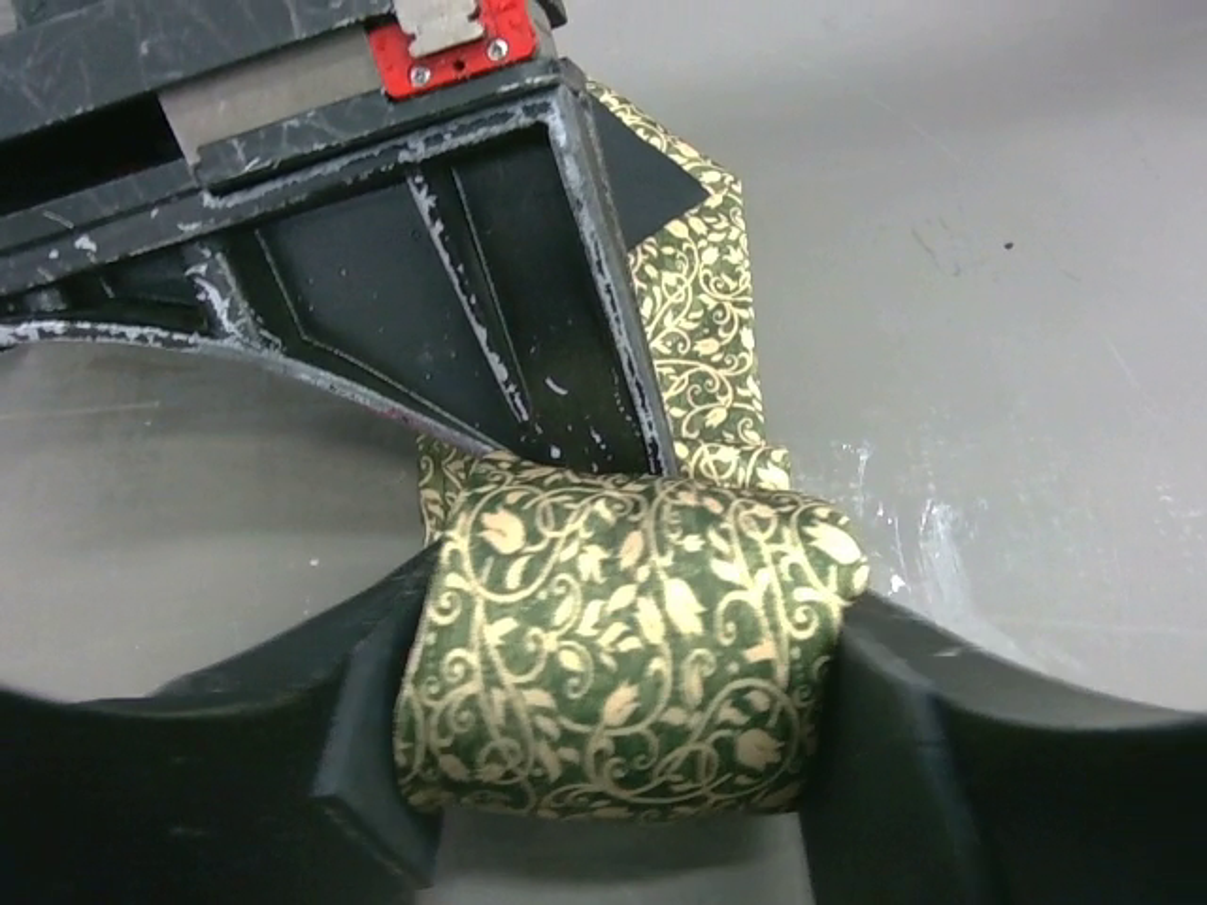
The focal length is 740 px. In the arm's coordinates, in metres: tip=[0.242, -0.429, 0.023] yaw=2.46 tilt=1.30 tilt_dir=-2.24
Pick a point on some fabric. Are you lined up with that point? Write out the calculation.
Fabric: at (630, 632)
Spot straight below the gripper: (617, 548)
Error right in the image ≈ 0.004 m
Error up in the image ≈ -0.026 m
Image right, in the arm's axes = (cos(yaw), sin(yaw)) = (cos(2.46), sin(2.46)) = (-0.777, 0.630)
Image up, in the arm's axes = (-sin(yaw), cos(yaw)) = (-0.630, -0.777)
Move = error right × image right + error up × image up = 0.004 × (-0.777, 0.630) + (-0.026) × (-0.630, -0.777) = (0.013, 0.023) m
New position = tip + move = (0.242, -0.429) + (0.013, 0.023) = (0.255, -0.406) m
Distance to move = √(0.013² + 0.023²) = 0.026 m
Lined up (within 0.02 m)? 0.026 ≥ 0.02, so no
